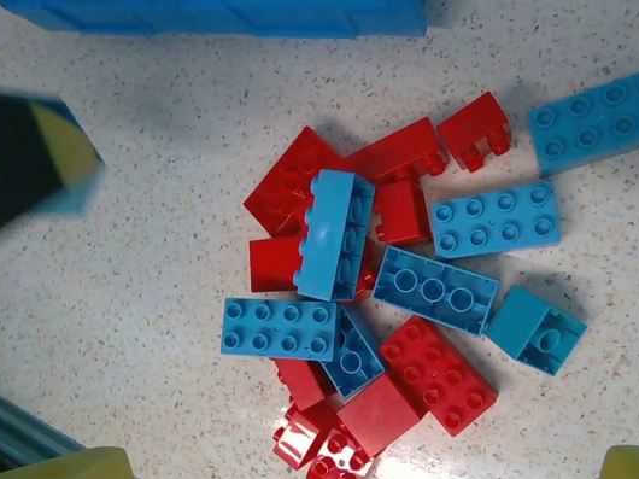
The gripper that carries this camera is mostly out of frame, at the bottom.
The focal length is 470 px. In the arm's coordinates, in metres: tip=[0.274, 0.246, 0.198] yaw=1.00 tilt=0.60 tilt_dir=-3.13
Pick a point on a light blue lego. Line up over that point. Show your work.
Light blue lego: pixel (629, 114)
Going straight down, the gripper lands at: (477, 367)
Error right in the picture ~ 0.075 m
Error up in the picture ~ 0.124 m
Picture right, in the arm's axes = (cos(yaw), sin(yaw)) = (cos(1.00), sin(1.00)) = (0.540, 0.841)
Picture up, in the arm's axes = (-sin(yaw), cos(yaw)) = (-0.841, 0.540)
Move = error right * picture right + error up * picture up = 0.075 * (0.540, 0.841) + 0.124 * (-0.841, 0.540) = (-0.064, 0.130) m
New position = tip + move = (0.274, 0.246) + (-0.064, 0.130) = (0.210, 0.376) m
Distance to move = sqrt((-0.064)**2 + 0.130**2) = 0.145 m
Already lined up (within 0.02 m)? 0.145 >= 0.02, so no
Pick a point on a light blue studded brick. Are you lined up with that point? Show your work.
Light blue studded brick: pixel (517, 217)
Going straight down, the gripper lands at: (477, 367)
Error right in the picture ~ 0.023 m
Error up in the picture ~ 0.079 m
Picture right, in the arm's axes = (cos(yaw), sin(yaw)) = (cos(1.00), sin(1.00)) = (0.540, 0.841)
Picture up, in the arm's axes = (-sin(yaw), cos(yaw)) = (-0.841, 0.540)
Move = error right * picture right + error up * picture up = 0.023 * (0.540, 0.841) + 0.079 * (-0.841, 0.540) = (-0.054, 0.062) m
New position = tip + move = (0.274, 0.246) + (-0.054, 0.062) = (0.220, 0.308) m
Distance to move = sqrt((-0.054)**2 + 0.062**2) = 0.082 m
Lined up (within 0.02 m)? 0.082 >= 0.02, so no
